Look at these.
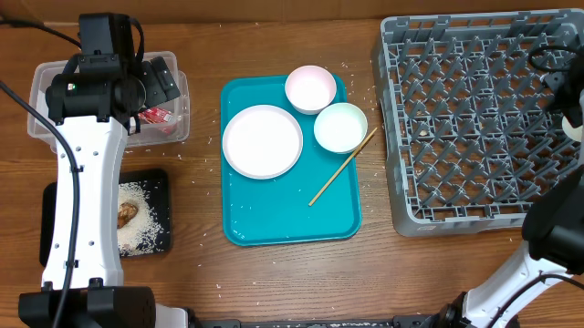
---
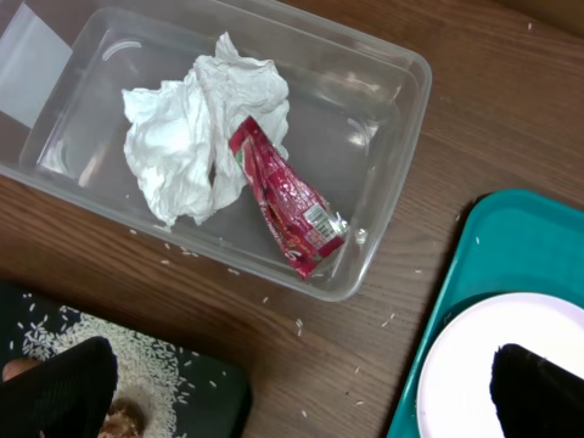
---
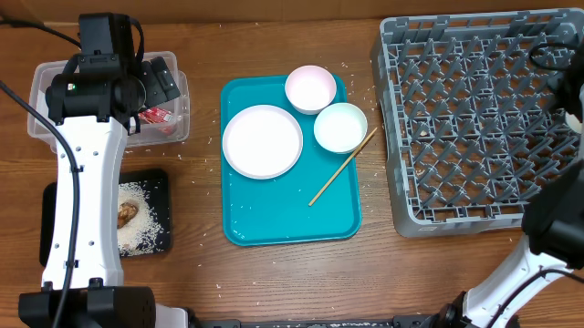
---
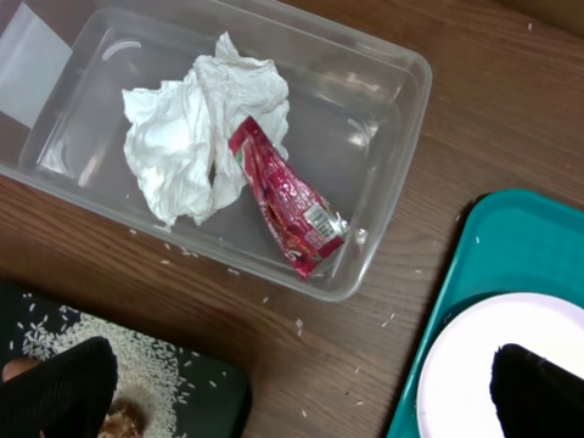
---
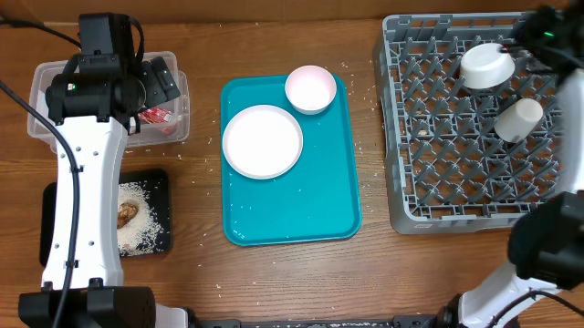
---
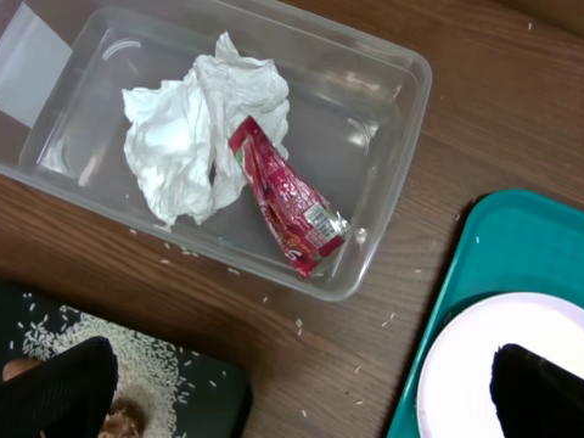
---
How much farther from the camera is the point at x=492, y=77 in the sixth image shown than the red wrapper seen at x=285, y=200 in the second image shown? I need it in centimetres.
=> 5.2
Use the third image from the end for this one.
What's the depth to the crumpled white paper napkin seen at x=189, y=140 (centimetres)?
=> 35.3
